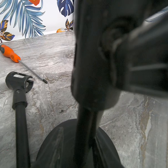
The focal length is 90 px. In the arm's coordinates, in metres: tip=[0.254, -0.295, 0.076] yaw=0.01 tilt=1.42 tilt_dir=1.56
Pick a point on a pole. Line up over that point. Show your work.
Pole: at (21, 123)
Where the gripper would land: (74, 158)
Offset right in the image ≈ -0.086 m
Offset up in the image ≈ 0.036 m
Image right, in the arm's axes = (cos(yaw), sin(yaw)) = (cos(0.01), sin(0.01)) = (1.000, 0.010)
Image up, in the arm's axes = (-sin(yaw), cos(yaw)) = (-0.010, 1.000)
Move = offset right × image right + offset up × image up = -0.086 × (1.000, 0.010) + 0.036 × (-0.010, 1.000) = (-0.086, 0.035) m
New position = tip + move = (0.254, -0.295) + (-0.086, 0.035) = (0.168, -0.260) m
Distance to move = √((-0.086)² + 0.035²) = 0.093 m
Lined up already (within 0.02 m)? 0.093 ≥ 0.02, so no
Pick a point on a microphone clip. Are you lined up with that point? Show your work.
Microphone clip: at (19, 81)
Where the gripper would land: (74, 158)
Offset right in the image ≈ -0.122 m
Offset up in the image ≈ 0.115 m
Image right, in the arm's axes = (cos(yaw), sin(yaw)) = (cos(0.01), sin(0.01)) = (1.000, 0.010)
Image up, in the arm's axes = (-sin(yaw), cos(yaw)) = (-0.010, 1.000)
Move = offset right × image right + offset up × image up = -0.122 × (1.000, 0.010) + 0.115 × (-0.010, 1.000) = (-0.123, 0.114) m
New position = tip + move = (0.254, -0.295) + (-0.123, 0.114) = (0.131, -0.181) m
Distance to move = √((-0.123)² + 0.114²) = 0.168 m
Lined up (within 0.02 m)? 0.168 ≥ 0.02, so no
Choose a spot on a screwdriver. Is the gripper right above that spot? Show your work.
Screwdriver: at (10, 53)
Where the gripper would land: (74, 158)
Offset right in the image ≈ -0.219 m
Offset up in the image ≈ 0.252 m
Image right, in the arm's axes = (cos(yaw), sin(yaw)) = (cos(0.01), sin(0.01)) = (1.000, 0.010)
Image up, in the arm's axes = (-sin(yaw), cos(yaw)) = (-0.010, 1.000)
Move = offset right × image right + offset up × image up = -0.219 × (1.000, 0.010) + 0.252 × (-0.010, 1.000) = (-0.222, 0.250) m
New position = tip + move = (0.254, -0.295) + (-0.222, 0.250) = (0.032, -0.045) m
Distance to move = √((-0.222)² + 0.250²) = 0.334 m
Lined up (within 0.02 m)? 0.334 ≥ 0.02, so no
